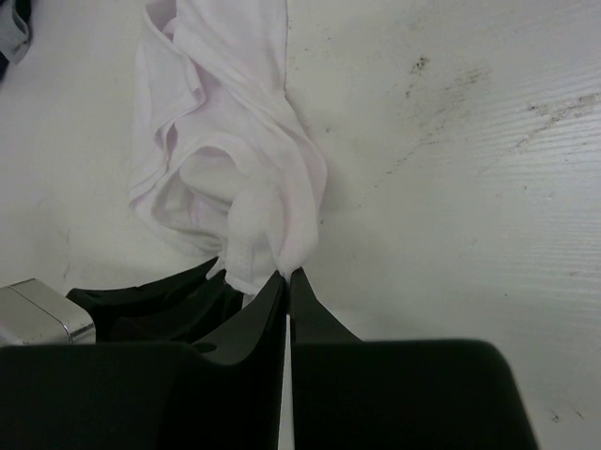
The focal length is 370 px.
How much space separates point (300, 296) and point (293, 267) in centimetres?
3.9

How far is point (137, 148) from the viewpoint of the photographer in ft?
1.18

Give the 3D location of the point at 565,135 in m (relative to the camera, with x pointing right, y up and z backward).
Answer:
(0.131, 0.046, -0.181)

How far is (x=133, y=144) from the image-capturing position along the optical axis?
0.36 metres

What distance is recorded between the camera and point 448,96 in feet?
0.69

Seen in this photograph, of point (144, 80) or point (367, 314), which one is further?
point (144, 80)

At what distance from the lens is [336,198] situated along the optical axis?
0.25 meters

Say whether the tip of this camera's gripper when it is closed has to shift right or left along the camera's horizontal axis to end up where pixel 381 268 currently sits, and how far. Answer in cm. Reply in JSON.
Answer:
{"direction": "right", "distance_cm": 5.5}

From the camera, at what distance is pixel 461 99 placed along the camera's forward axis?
207 millimetres

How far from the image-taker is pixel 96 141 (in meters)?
0.42

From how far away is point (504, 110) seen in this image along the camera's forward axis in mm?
196

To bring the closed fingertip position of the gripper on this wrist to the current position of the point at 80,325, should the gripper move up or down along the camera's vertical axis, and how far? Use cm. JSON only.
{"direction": "down", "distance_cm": 2.9}

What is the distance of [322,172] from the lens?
0.24 meters

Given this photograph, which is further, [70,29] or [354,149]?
[70,29]

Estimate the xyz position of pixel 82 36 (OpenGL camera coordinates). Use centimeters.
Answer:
(-26.5, 23.2, -44.0)

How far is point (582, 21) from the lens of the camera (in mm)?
178

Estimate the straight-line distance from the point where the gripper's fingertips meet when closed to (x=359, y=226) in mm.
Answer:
104

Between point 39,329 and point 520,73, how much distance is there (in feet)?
0.89

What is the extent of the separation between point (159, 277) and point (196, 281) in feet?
0.45

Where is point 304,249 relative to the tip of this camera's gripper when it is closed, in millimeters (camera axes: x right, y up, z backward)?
(6, 10, -10)

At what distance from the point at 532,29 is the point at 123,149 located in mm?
369

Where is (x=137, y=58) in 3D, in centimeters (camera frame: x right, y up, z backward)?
(-16.3, 16.8, -36.2)

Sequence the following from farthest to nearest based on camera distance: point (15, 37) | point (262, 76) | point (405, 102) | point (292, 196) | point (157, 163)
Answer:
point (15, 37) → point (157, 163) → point (262, 76) → point (405, 102) → point (292, 196)

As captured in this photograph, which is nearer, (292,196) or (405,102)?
(292,196)

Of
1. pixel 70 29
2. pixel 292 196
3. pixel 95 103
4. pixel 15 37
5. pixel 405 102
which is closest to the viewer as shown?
pixel 292 196

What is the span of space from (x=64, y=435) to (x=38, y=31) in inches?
25.74

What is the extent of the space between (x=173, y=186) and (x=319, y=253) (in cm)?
13.5
